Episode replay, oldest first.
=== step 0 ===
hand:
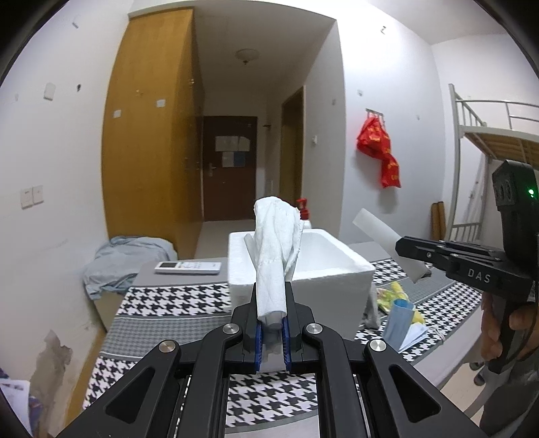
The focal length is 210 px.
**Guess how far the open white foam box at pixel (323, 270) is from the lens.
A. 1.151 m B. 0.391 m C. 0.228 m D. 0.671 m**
C

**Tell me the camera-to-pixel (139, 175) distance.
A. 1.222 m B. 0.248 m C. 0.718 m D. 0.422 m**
A

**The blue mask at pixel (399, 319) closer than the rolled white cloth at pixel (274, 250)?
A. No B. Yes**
A

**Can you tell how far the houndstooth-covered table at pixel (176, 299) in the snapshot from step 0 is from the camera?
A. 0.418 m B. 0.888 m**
A

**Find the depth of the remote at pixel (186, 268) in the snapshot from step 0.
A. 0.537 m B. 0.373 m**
A

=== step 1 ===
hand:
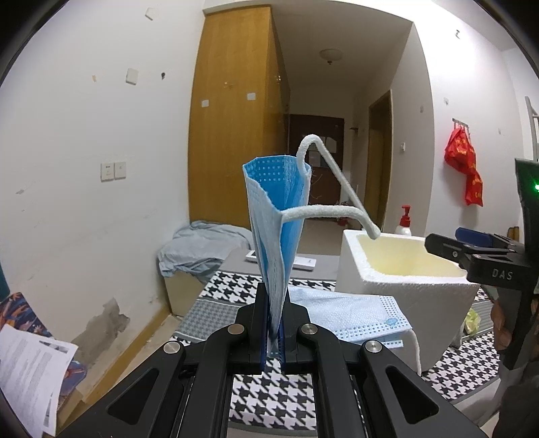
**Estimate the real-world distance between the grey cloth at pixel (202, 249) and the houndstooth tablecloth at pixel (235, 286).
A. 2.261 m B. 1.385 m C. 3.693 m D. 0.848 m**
D

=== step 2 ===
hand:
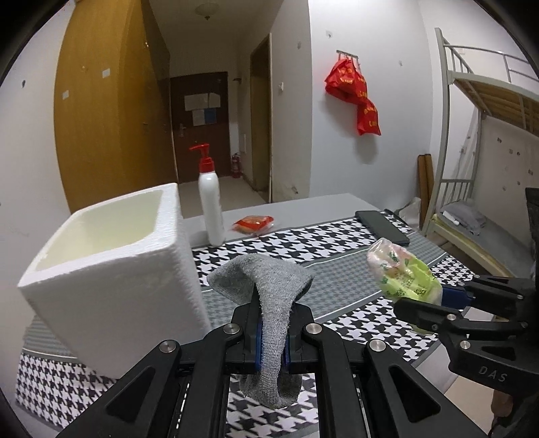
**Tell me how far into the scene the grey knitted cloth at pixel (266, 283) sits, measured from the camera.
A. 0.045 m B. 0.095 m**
B

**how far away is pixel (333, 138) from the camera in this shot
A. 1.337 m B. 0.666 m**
A

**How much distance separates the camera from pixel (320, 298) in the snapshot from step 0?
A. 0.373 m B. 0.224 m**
B

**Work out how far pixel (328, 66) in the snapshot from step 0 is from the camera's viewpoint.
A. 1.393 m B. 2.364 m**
A

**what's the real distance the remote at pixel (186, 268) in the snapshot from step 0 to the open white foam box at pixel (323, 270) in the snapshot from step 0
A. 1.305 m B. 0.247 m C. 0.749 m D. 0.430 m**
D

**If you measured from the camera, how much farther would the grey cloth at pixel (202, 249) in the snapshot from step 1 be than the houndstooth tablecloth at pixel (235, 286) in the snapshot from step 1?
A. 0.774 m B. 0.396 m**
A

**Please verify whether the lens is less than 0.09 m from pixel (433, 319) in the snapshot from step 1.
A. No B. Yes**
A

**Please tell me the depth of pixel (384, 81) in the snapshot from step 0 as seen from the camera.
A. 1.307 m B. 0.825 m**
A

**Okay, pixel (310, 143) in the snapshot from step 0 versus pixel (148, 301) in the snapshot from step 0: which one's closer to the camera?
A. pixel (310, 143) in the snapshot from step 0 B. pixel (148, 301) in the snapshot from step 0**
B

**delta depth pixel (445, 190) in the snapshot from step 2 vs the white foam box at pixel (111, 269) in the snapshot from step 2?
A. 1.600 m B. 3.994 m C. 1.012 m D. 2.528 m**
C

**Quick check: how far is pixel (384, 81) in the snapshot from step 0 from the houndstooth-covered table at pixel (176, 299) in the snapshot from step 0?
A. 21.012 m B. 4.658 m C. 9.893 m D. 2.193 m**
D

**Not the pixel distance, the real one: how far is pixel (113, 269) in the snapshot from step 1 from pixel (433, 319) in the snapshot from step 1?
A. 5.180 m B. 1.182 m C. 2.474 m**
B

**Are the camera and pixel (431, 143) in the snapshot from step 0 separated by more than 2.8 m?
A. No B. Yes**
A

